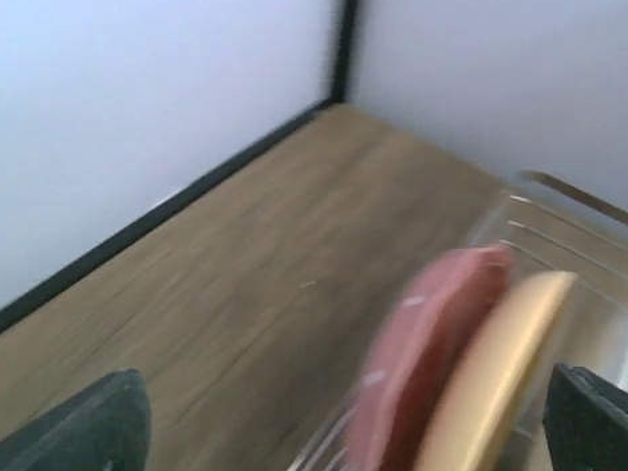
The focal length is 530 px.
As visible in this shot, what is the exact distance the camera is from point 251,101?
2.145 ft

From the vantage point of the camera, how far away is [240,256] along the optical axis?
1.784ft

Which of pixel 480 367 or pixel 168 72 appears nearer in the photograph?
pixel 480 367

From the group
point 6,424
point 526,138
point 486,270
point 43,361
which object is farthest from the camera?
point 526,138

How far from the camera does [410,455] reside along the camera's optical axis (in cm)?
28.6

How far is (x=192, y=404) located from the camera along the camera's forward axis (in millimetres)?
430

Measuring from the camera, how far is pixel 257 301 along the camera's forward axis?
0.505m

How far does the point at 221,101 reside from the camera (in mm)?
606

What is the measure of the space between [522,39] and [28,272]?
59.5 cm

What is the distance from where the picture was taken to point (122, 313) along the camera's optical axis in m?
0.483

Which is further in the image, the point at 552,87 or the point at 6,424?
the point at 552,87

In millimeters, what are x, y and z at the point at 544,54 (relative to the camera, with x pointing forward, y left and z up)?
(604, -277, 218)

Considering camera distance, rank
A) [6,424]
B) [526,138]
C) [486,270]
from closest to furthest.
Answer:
[486,270] < [6,424] < [526,138]

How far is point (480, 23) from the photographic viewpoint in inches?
24.93

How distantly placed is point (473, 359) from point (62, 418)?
219mm

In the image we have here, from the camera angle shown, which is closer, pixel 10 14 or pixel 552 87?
pixel 10 14

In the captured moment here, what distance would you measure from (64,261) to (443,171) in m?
0.450

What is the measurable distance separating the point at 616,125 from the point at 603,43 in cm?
9.8

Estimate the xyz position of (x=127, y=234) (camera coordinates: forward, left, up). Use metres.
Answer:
(0.567, 0.196, 0.001)

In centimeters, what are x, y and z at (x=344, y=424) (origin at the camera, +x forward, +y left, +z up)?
(42.8, -2.5, -15.2)

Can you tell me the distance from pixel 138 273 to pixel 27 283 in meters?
0.099

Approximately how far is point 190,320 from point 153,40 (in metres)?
0.258

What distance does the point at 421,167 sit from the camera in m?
0.674
